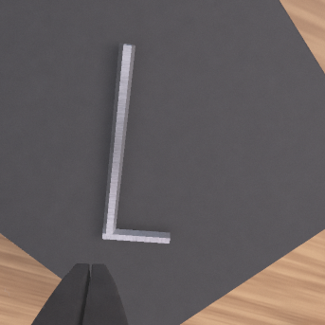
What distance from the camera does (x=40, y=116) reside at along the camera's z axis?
0.433ft

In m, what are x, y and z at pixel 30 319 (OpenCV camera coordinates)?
(-0.099, 0.117, 0.225)

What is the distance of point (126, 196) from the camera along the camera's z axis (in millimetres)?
151

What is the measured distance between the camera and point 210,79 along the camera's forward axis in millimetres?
137

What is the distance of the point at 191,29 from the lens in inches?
5.09

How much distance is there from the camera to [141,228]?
0.16 meters

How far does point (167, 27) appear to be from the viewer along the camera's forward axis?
0.13m

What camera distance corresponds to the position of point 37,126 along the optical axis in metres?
0.13

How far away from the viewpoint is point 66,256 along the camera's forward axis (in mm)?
158

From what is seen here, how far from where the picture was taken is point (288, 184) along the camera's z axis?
0.16m
